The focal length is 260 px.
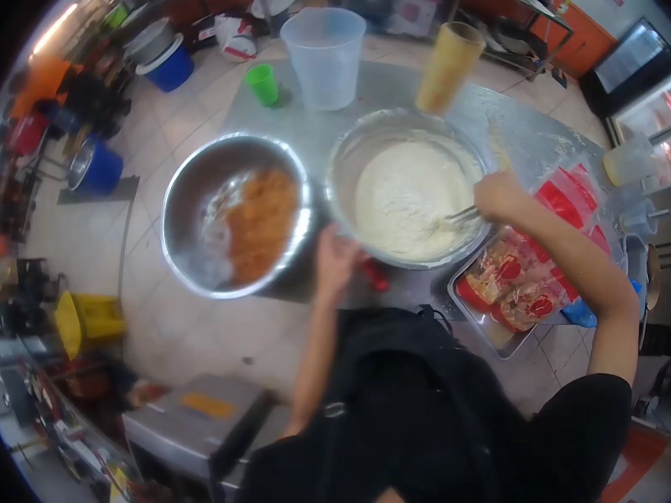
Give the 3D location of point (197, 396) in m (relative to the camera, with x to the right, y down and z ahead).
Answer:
(-0.637, 0.636, 0.907)

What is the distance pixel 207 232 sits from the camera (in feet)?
2.049

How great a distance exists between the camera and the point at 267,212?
2.022 ft

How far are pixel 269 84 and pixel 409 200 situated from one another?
0.503 m

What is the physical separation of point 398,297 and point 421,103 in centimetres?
54.2

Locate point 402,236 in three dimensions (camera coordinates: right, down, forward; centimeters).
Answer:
(15.7, -3.5, 59.6)

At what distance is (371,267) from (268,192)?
311mm

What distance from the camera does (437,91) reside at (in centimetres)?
55.1

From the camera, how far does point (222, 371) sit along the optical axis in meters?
1.448

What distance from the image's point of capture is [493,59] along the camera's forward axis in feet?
4.822

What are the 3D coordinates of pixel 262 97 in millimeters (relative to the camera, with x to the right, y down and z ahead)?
(-221, -447, 635)

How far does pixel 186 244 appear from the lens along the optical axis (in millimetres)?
555

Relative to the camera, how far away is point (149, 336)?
5.389 feet

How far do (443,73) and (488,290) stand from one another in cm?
54.4

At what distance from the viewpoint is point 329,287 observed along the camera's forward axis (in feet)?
1.490

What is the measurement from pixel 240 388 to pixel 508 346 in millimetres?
1167

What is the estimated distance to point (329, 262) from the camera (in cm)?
47.2
